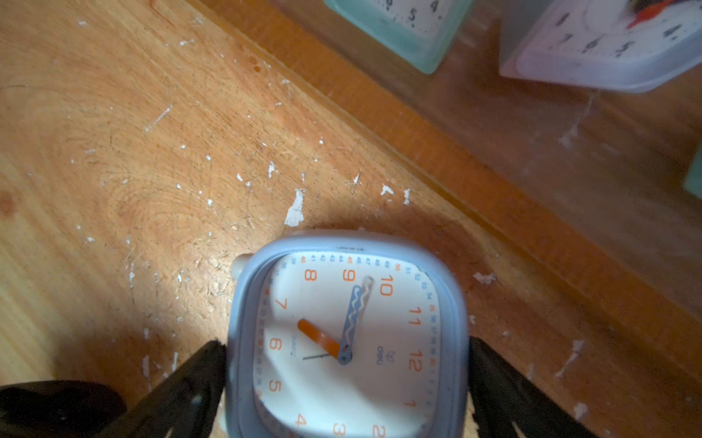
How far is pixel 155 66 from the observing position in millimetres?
141

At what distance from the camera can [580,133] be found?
0.401 ft

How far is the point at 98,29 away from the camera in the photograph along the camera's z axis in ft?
0.47

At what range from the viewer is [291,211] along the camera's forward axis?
13.3cm

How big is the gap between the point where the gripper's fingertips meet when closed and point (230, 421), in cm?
4.4

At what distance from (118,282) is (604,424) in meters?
0.26

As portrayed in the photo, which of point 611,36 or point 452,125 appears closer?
point 611,36

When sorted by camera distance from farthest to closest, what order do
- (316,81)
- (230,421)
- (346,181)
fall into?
(346,181) → (316,81) → (230,421)

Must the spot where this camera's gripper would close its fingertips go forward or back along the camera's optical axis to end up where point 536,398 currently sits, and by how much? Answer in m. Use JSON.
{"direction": "back", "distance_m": 0.030}

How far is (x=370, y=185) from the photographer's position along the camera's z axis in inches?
5.15

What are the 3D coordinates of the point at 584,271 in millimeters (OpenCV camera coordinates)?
(97, 22, 99)

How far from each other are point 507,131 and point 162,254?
19.4 cm

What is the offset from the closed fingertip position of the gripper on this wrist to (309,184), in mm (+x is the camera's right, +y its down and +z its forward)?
(-19, -66, 38)

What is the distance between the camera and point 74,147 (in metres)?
0.14

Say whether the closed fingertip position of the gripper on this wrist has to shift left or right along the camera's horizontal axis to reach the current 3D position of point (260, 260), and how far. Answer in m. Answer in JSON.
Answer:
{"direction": "left", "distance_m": 0.032}

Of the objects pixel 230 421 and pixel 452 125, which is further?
pixel 452 125

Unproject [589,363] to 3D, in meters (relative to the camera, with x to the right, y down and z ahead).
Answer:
(0.121, 0.069, 0.120)

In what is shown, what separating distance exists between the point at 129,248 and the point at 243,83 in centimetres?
10.9

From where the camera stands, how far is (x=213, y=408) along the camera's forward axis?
0.286 feet

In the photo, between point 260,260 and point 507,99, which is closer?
point 260,260

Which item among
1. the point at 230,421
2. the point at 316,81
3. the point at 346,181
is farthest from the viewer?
the point at 346,181

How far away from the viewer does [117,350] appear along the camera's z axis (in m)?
0.14

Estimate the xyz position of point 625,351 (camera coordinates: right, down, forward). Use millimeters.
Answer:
(137, 63, 119)

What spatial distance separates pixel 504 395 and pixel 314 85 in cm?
12.6

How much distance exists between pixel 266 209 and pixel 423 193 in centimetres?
8.4

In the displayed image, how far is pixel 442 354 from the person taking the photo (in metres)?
0.09

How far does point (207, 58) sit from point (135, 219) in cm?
9.4
